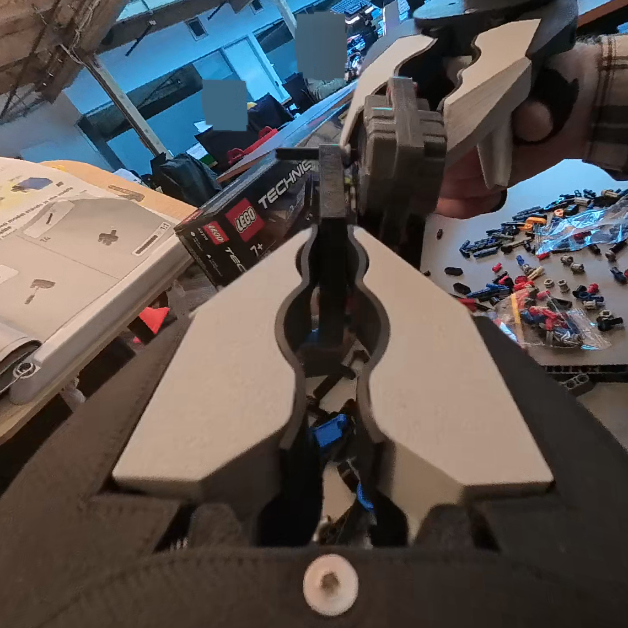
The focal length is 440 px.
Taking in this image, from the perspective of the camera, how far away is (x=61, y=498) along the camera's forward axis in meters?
0.07

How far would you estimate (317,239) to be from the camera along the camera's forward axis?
0.424 ft

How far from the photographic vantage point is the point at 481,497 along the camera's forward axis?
0.208 feet

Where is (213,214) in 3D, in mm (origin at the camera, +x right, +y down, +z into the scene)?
(-82, -84, 367)

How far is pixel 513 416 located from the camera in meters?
0.07

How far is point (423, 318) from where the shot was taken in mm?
94

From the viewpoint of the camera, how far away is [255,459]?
0.07 metres

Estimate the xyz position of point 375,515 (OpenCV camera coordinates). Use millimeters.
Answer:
(40, 123, 285)

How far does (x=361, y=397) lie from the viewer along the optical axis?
0.255ft

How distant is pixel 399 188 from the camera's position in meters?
0.13

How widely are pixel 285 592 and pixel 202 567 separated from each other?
10 mm

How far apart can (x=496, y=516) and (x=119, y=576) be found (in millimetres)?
47

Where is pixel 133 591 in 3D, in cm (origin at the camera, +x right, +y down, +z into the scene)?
(-1.9, 3.0, 5.2)

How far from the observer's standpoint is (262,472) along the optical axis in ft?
0.23
